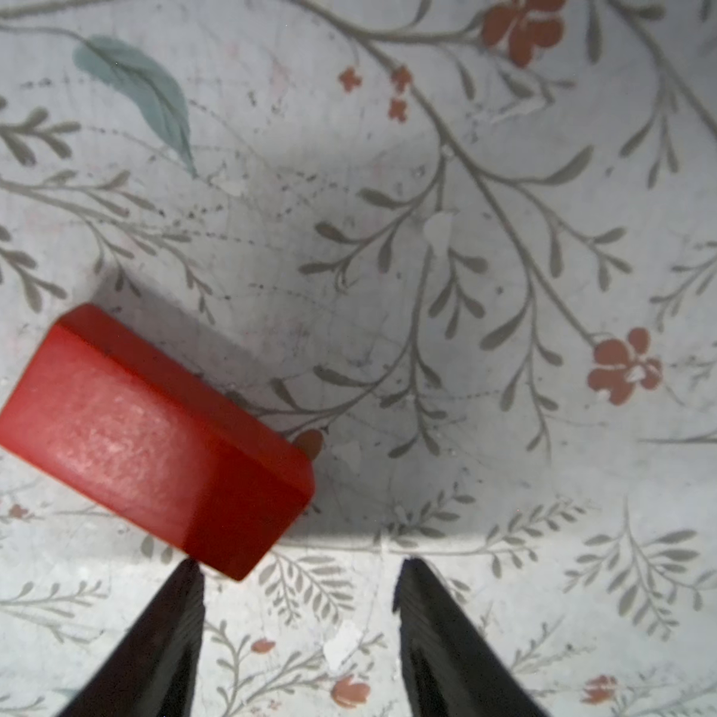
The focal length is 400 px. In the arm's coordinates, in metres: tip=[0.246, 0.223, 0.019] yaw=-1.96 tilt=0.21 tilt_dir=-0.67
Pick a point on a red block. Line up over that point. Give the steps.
Red block: at (149, 440)
Spot straight below the gripper: (306, 543)
Error right in the picture ≈ -0.032 m
Error up in the picture ≈ 0.036 m
Picture right, in the arm's axes = (cos(yaw), sin(yaw)) = (cos(-1.96), sin(-1.96)) = (-0.379, -0.925)
Picture up, in the arm's axes = (-sin(yaw), cos(yaw)) = (0.925, -0.379)
Move = error right × picture right + error up × picture up = -0.032 × (-0.379, -0.925) + 0.036 × (0.925, -0.379) = (0.045, 0.016) m
Target = tip + move = (0.246, 0.223) + (0.045, 0.016) = (0.291, 0.239) m
Distance to move = √(0.045² + 0.016²) = 0.048 m
Lined up already (within 0.02 m)? 0.048 ≥ 0.02, so no
